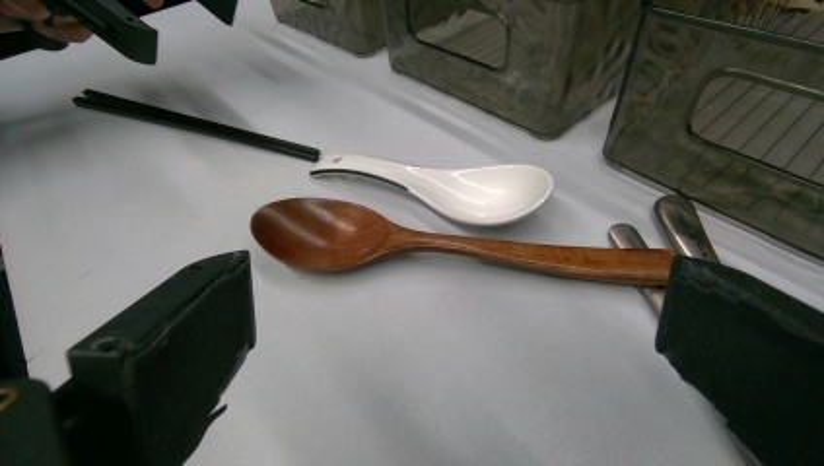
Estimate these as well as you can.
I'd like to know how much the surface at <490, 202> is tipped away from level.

11°.

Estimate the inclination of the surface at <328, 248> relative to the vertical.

71°.

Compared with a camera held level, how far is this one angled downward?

47°.

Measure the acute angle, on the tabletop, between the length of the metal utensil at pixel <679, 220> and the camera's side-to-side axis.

89°.

